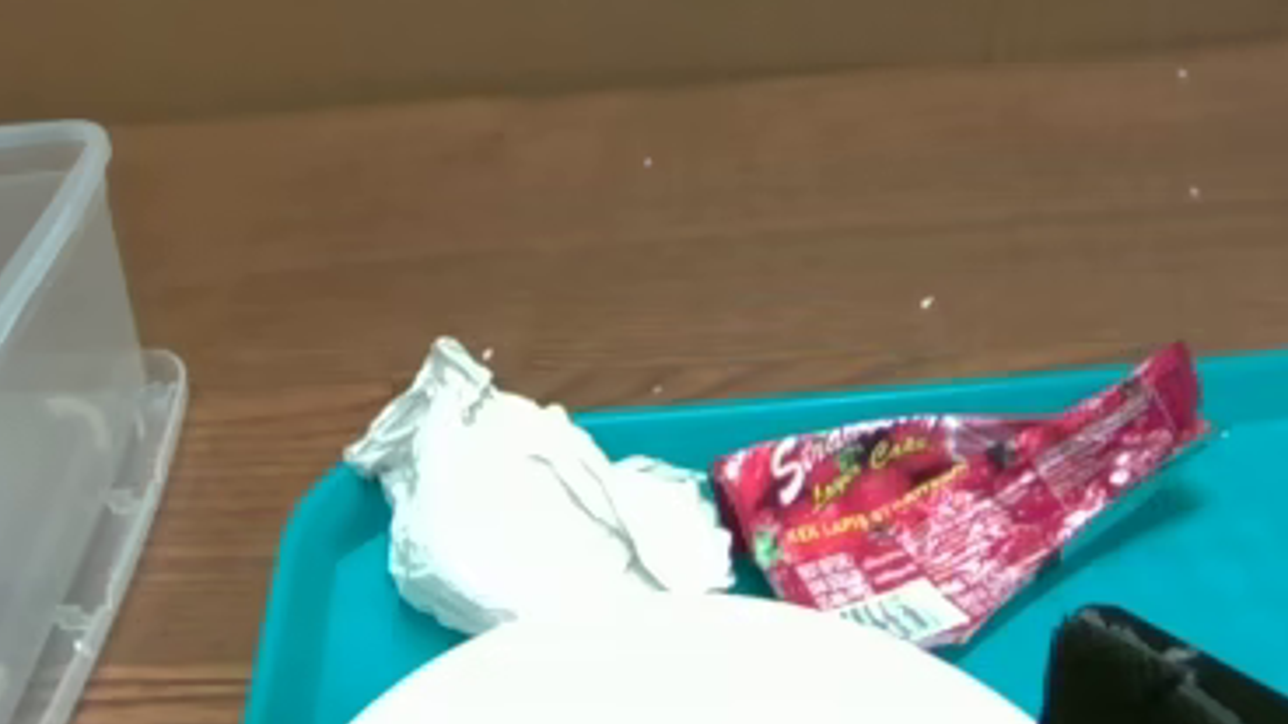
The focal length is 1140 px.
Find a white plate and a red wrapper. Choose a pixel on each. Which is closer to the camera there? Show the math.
White plate: at (750, 718), depth ~ 25.5 cm
Red wrapper: at (904, 519), depth ~ 30.2 cm
Comparison: 25.5 < 30.2
Closer: white plate
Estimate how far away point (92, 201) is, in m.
0.335
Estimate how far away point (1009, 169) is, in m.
0.494
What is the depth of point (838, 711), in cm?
25.2
